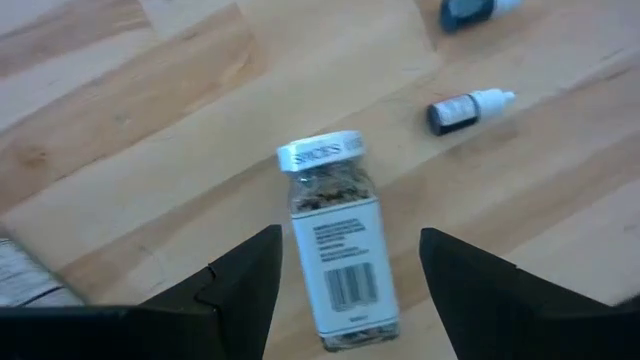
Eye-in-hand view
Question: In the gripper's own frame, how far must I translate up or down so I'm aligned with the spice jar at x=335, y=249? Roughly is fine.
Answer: down by 0.03 m

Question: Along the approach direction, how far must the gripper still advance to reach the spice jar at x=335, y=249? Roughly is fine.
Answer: 0.04 m

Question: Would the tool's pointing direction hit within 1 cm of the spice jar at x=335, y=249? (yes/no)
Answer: no

